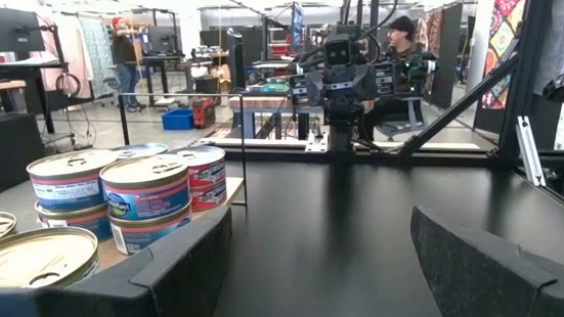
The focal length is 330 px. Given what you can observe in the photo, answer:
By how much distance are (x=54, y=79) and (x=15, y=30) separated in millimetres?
572

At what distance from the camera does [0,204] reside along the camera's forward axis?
2711mm

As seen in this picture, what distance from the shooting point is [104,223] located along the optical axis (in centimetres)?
36.8

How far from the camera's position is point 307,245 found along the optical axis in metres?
0.418

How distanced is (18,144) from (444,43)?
4.556 m

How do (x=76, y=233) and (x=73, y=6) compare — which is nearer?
(x=76, y=233)

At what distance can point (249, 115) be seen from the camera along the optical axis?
182.8cm

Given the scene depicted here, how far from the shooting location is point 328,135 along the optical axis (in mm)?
855

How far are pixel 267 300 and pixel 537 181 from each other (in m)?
0.550

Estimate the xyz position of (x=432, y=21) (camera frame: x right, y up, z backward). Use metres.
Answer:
(1.766, 1.602, -3.817)

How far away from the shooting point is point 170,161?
37.6cm

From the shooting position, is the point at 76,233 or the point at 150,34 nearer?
the point at 76,233

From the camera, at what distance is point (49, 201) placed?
34.8 cm

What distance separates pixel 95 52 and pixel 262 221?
4.339 metres

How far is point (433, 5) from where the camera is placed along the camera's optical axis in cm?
377.0

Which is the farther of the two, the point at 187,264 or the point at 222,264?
the point at 222,264

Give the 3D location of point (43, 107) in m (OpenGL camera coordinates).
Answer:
(-2.646, 0.563, -3.777)

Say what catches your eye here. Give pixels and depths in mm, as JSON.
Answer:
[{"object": "tins", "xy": [146, 198], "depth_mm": 322}]
